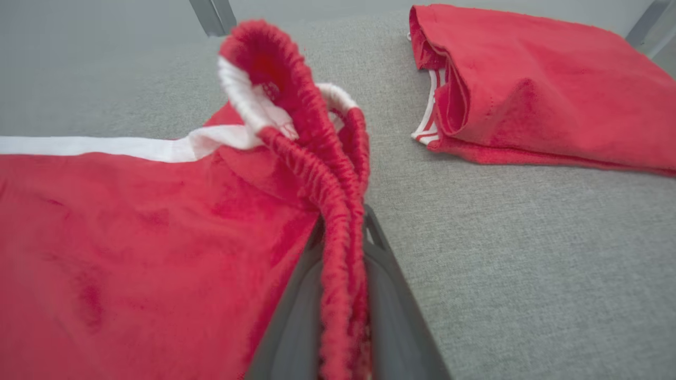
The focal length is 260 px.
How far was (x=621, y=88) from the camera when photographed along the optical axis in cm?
16.7

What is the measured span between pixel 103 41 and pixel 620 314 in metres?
0.877

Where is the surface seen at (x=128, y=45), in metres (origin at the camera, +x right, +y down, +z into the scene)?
(-0.465, -0.324, 0.563)

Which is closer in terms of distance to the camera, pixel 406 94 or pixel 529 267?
pixel 529 267

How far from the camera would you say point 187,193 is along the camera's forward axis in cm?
15.6

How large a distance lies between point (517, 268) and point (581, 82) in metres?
0.140

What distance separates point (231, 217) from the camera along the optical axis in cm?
14.8

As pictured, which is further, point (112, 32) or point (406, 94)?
point (112, 32)

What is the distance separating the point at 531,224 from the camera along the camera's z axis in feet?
0.475

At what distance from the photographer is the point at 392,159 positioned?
17.3cm

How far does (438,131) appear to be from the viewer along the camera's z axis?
167 mm

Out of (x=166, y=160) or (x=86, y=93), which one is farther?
(x=86, y=93)

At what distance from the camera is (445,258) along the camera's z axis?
5.48 inches

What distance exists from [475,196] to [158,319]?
184 mm

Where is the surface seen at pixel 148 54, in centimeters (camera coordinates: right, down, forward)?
(-21.5, -15.5, 29.0)

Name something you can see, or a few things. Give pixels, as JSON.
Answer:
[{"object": "gathered waistband", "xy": [317, 174]}]

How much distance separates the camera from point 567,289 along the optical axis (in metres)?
0.128

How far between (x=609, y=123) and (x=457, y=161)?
0.097m
